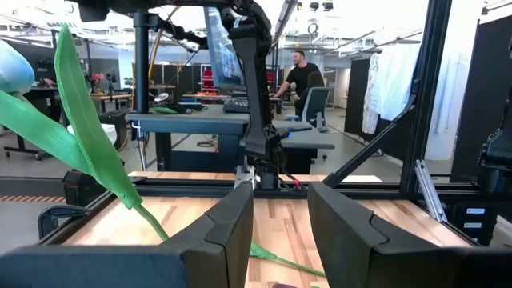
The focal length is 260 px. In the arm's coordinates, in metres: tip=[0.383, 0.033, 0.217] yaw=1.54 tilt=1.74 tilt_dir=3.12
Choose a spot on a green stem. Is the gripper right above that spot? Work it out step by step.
Green stem: at (139, 207)
Spot straight below the gripper: below the image
Gap right in the image ≈ -0.086 m
Gap up in the image ≈ 0.049 m
Image right, in the arm's axes = (cos(yaw), sin(yaw)) = (cos(1.54), sin(1.54)) = (0.031, 1.000)
Image up, in the arm's axes = (-sin(yaw), cos(yaw)) = (-1.000, 0.031)
Move = gap right × image right + gap up × image up = -0.086 × (0.031, 1.000) + 0.049 × (-1.000, 0.031) = (-0.052, -0.084) m
Goal = tip + move = (0.383, 0.033) + (-0.052, -0.084) = (0.331, -0.051) m
Length of the move = √((-0.052)² + (-0.084)²) = 0.099 m
Lined up (within 0.02 m)? 0.099 ≥ 0.02, so no
